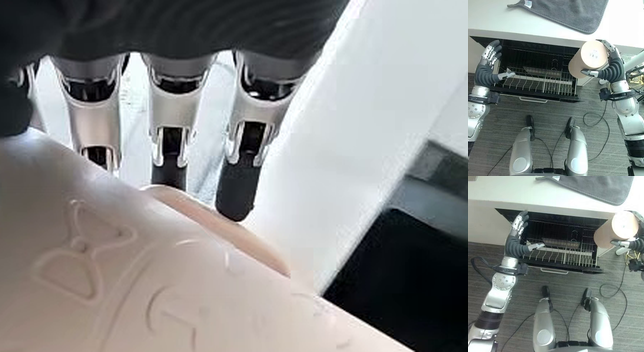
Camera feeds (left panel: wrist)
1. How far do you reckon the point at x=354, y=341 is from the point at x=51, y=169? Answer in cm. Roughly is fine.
8 cm
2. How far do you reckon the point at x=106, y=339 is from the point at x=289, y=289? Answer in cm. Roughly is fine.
4 cm
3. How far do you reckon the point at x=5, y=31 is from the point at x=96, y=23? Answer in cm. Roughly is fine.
2 cm
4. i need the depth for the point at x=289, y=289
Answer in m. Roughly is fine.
0.11 m
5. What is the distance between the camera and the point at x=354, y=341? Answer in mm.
102 mm
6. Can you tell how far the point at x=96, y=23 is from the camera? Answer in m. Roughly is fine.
0.07 m
